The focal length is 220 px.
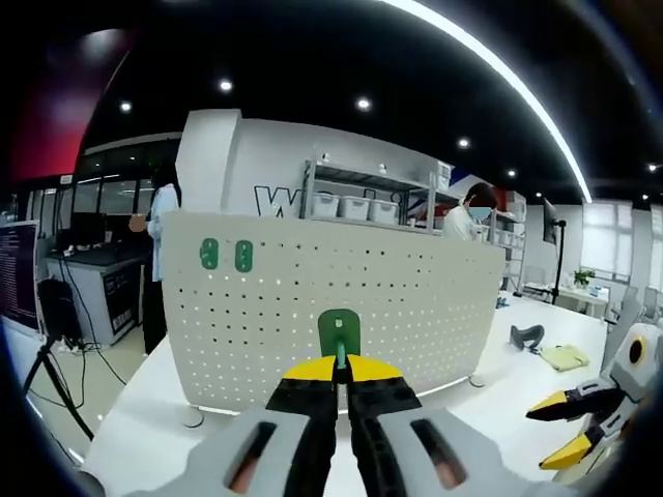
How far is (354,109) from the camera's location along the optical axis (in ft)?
8.255

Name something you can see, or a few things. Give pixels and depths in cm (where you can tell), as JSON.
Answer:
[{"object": "white perforated mounting plate", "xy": [414, 300], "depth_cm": 36.7}, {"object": "white table", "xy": [155, 413]}, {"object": "tripod", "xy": [47, 362]}, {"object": "shelf rack", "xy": [372, 179], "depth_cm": 253.0}, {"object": "yellow-green cloth", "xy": [565, 357]}, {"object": "green hook assembly", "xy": [339, 333], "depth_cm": 12.1}]

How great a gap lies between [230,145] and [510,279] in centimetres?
524.0

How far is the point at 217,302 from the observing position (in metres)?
0.281

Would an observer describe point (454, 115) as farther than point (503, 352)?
Yes

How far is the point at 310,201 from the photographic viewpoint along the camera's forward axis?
2.077m

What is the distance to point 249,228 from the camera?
283 millimetres

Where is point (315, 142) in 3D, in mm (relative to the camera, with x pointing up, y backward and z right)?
(1487, -2641, -290)

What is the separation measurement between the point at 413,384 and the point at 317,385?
438mm

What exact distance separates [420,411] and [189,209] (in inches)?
105.47

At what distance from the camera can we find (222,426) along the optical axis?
265mm

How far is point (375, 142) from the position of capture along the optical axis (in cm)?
286.2

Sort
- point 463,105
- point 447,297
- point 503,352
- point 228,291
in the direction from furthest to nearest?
point 463,105, point 503,352, point 447,297, point 228,291

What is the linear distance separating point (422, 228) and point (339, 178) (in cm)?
129.7

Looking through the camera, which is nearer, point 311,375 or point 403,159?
point 311,375

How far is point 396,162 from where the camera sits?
2.997 meters

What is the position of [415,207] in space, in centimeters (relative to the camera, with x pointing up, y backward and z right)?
(69.8, -309.8, 118.5)

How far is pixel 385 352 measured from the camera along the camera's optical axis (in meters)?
0.366
